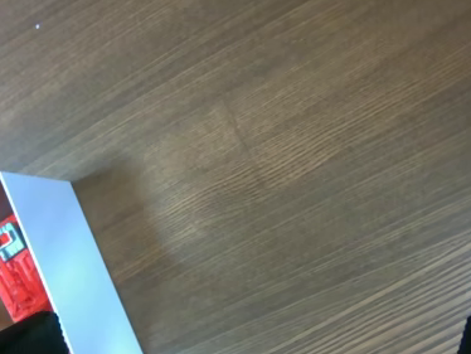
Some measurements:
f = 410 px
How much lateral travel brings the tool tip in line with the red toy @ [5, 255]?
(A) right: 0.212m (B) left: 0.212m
(B)
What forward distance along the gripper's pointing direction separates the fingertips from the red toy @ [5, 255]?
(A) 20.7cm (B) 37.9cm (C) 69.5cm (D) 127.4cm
(A)
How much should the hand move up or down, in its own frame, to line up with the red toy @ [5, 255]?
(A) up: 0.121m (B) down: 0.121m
(B)
